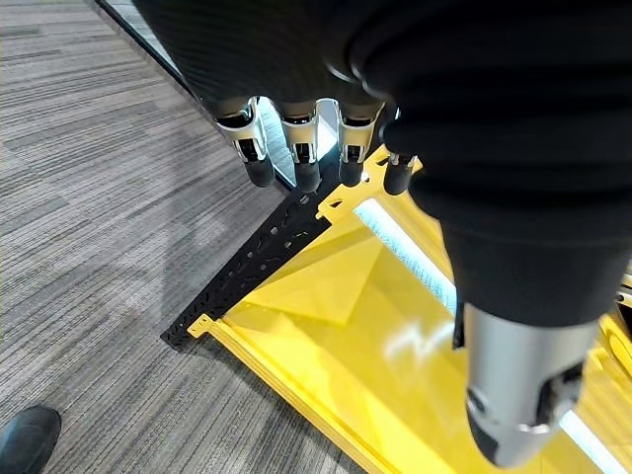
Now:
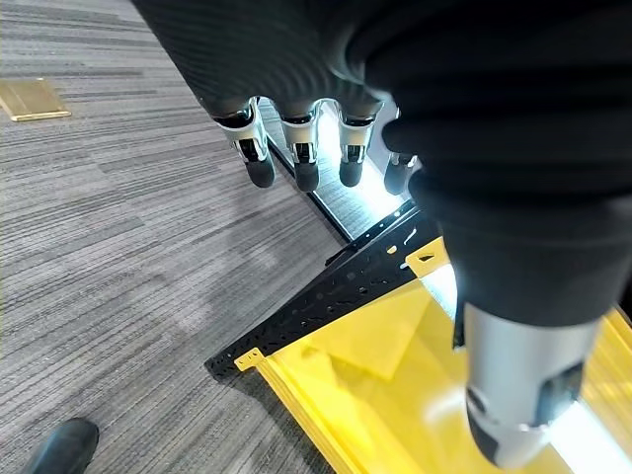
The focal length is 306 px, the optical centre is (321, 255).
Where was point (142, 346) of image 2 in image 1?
[89, 328]
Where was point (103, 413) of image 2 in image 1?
[58, 397]
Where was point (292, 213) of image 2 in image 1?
[238, 176]
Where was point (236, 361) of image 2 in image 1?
[189, 330]
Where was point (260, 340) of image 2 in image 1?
[206, 306]
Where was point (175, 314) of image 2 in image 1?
[120, 293]
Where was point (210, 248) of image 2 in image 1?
[150, 221]
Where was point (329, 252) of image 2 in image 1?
hidden
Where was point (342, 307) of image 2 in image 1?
[272, 263]
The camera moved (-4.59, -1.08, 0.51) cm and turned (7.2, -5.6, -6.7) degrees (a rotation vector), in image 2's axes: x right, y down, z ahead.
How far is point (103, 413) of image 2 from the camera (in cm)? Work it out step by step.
In image 1: (58, 397)
Lens distortion: small
Without the rotation = (58, 397) rotated by (-7.2, 5.6, 6.7) degrees = (76, 403)
Disparity in x = 76 − 103 = -27 px
Pixels from centre = 76 − 321 = -245 px
Depth = (focal length × move right − pixels from centre × move ahead) ÷ disparity = (306 × (-4.59) − (-245) × 0.51) ÷ (-27) = (-1404.54 − (-124.95)) ÷ (-27) = -1279.59 ÷ (-27) = 47.4 cm
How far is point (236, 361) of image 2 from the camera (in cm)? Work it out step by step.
In image 1: (189, 330)
Lens distortion: small
Without the rotation = (189, 330) rotated by (-7.2, 5.6, 6.7) degrees = (209, 354)
Disparity in x = 209 − 236 = -27 px
Pixels from centre = 209 − 321 = -112 px
Depth = (focal length × move right − pixels from centre × move ahead) ÷ disparity = (306 × (-4.59) − (-112) × 0.51) ÷ (-27) = (-1404.54 − (-57.12)) ÷ (-27) = -1347.42 ÷ (-27) = 49.9 cm
